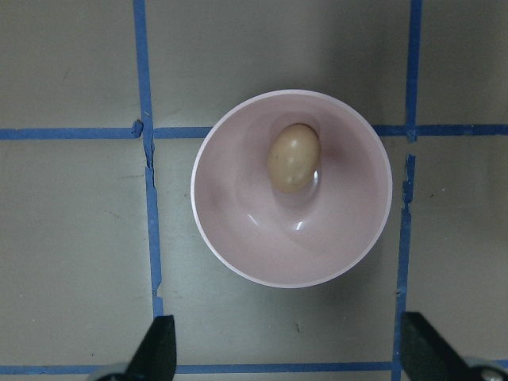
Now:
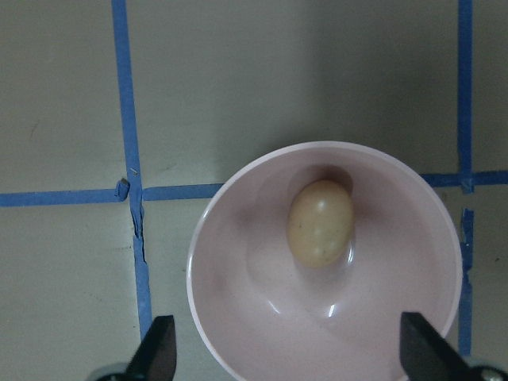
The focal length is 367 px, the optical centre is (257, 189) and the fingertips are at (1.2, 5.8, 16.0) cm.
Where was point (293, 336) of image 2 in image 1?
[268, 242]
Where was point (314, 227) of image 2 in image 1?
[287, 158]
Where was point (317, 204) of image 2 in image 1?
[291, 141]
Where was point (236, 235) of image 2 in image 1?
[228, 166]
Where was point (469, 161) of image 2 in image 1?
[414, 116]
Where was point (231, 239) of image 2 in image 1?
[224, 169]
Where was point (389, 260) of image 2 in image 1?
[344, 190]
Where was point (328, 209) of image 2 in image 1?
[299, 146]
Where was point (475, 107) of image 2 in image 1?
[420, 72]
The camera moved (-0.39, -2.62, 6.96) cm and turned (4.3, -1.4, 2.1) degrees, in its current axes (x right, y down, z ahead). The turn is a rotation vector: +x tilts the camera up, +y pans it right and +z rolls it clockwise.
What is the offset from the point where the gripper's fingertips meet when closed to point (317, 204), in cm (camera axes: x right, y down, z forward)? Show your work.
Match in image 1: (291, 141)
Lens distortion: small
Without the rotation = (291, 141) rotated by (-4.3, 1.4, -2.1) degrees = (299, 167)
Parallax in y = 167 - 204 = -37 px
Pixels from centre = 167 - 189 = -22 px
Depth = (focal length * move down - pixels from centre * move ahead) / parallax = (367 * (-2.62) - (-22) * 6.96) / (-37) = (-961.54 - (-153.12)) / (-37) = -808.42 / (-37) = 21.8 cm
Right of the camera = (x - centre x) * depth / focal length = (317 - 257) * 21.8 / 367 = 3.6 cm
Down from the camera = (y - centre y) * depth / focal length = (204 - 189) * 21.8 / 367 = 0.9 cm
Offset = (right, down, depth) - fingertips = (3.6, 0.9, 21.8) - (1.2, 5.8, 16.0) = (2.4, -4.9, 5.8) cm
Between the fingers? no
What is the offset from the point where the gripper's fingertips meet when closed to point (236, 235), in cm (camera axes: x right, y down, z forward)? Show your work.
Match in image 1: (228, 166)
Lens distortion: small
Without the rotation = (228, 166) rotated by (-4.3, 1.4, -2.1) degrees = (237, 194)
Parallax in y = 194 - 235 = -41 px
Pixels from centre = 194 - 189 = 5 px
Depth = (focal length * move down - pixels from centre * move ahead) / parallax = (367 * (-2.62) - 5 * 6.96) / (-41) = (-961.54 - 34.8) / (-41) = -996.34 / (-41) = 24.3 cm
Right of the camera = (x - centre x) * depth / focal length = (236 - 257) * 24.3 / 367 = -1.4 cm
Down from the camera = (y - centre y) * depth / focal length = (235 - 189) * 24.3 / 367 = 3.0 cm
Offset = (right, down, depth) - fingertips = (-1.4, 3.0, 24.3) - (1.2, 5.8, 16.0) = (-2.6, -2.8, 8.3) cm
Between the fingers? no
